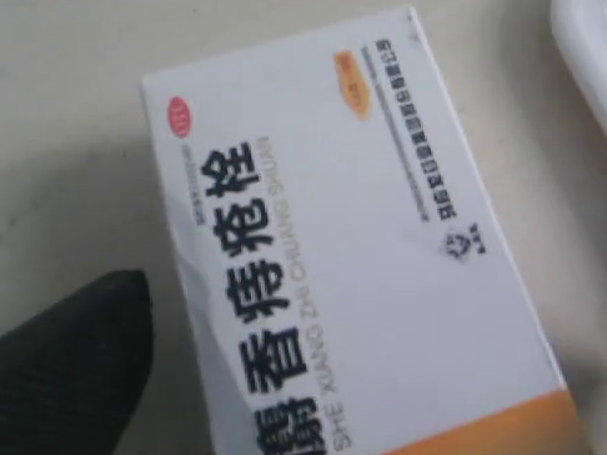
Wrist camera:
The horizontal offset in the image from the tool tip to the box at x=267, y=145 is 23 mm left.
